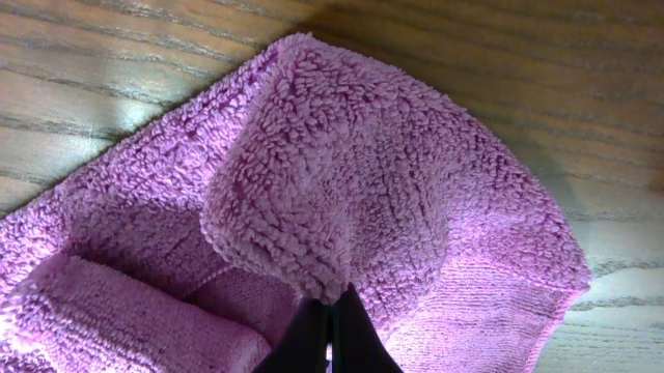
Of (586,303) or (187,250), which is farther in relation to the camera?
(586,303)

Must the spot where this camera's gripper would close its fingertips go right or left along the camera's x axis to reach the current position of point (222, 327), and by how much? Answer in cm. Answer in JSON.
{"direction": "left", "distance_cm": 3.5}

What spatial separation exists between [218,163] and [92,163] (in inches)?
1.52

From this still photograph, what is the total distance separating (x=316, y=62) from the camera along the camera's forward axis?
88mm

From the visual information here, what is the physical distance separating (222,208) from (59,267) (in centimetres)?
5.4

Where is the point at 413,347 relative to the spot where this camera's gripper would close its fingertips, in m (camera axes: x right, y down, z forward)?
(0.039, 0.040, 0.060)

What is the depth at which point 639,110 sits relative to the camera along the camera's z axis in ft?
0.371

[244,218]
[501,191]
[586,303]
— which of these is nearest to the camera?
[244,218]

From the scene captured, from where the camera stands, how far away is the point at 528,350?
0.155m

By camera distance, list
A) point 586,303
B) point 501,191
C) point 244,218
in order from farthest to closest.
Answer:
1. point 586,303
2. point 501,191
3. point 244,218

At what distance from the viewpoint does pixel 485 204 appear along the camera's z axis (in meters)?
0.108

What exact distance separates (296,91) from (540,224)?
0.291ft

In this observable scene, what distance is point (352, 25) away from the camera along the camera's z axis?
0.095m

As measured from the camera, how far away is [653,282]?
0.502 ft

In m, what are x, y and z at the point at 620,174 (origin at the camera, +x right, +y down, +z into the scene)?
(0.109, -0.004, 0.125)

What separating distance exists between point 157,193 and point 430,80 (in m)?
0.091

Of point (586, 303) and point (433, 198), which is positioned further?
point (586, 303)

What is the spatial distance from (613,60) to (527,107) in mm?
28

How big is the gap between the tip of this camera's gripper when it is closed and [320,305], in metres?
0.014

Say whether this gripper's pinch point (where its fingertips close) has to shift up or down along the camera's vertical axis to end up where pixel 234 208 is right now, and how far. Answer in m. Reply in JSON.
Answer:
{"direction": "up", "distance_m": 0.029}

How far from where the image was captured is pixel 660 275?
15.1 cm

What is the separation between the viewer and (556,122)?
0.371 feet

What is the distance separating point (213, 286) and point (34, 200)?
6.2cm

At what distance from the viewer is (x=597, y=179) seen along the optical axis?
125 mm

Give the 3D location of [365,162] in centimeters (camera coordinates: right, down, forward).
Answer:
(1.0, -0.6, 9.5)

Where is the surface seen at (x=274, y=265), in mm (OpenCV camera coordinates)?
(-14, 21, 87)
